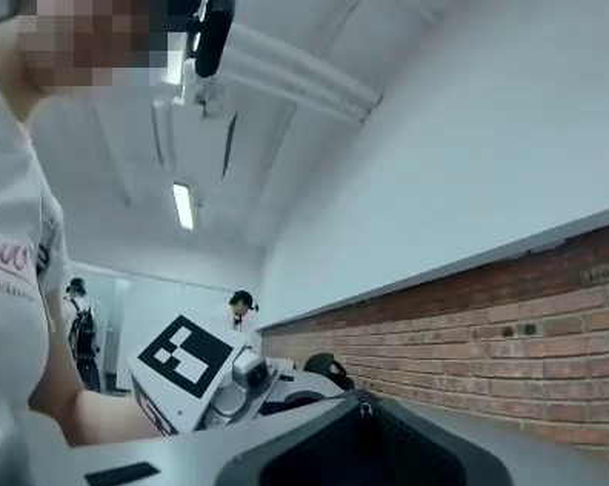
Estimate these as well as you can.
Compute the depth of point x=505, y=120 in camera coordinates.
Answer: 23.8 in, roughly.
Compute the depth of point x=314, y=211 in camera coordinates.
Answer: 90.7 in, roughly.
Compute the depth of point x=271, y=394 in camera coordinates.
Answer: 6.7 in, roughly.
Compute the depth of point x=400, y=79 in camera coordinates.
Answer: 58.6 in, roughly.
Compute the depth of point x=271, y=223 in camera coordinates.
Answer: 153.0 in, roughly.
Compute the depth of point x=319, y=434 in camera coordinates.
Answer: 2.6 in, roughly.
